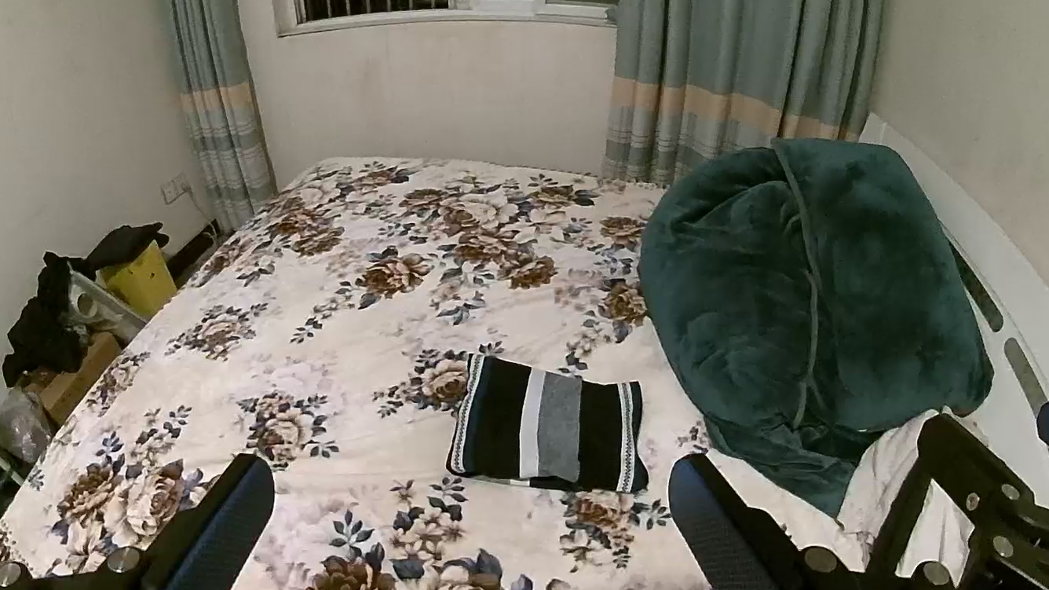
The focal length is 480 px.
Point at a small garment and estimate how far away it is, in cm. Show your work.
Location: (528, 425)
Endpoints: (458, 412), (637, 444)
Apparent size = √((637 − 458)² + (444 − 412)²) = 182 px
True size ≈ 29.7 cm
Distance = focal length × true size ÷ apparent size = 480 × 29.7 ÷ 182 = 78.3 cm
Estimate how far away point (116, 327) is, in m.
1.430
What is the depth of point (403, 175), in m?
1.481
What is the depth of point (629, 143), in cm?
142.9
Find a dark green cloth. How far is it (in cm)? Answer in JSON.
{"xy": [811, 315], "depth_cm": 72.7}
